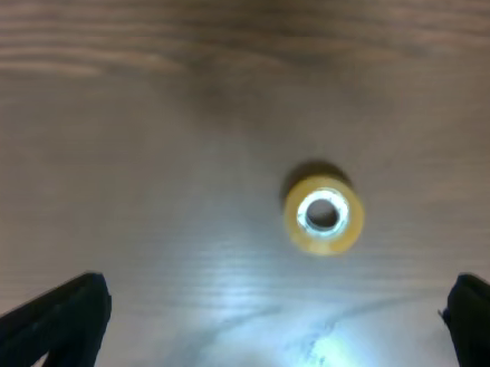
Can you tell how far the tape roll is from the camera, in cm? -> Around 25.4 cm.
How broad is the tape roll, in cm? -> About 5.6 cm across.
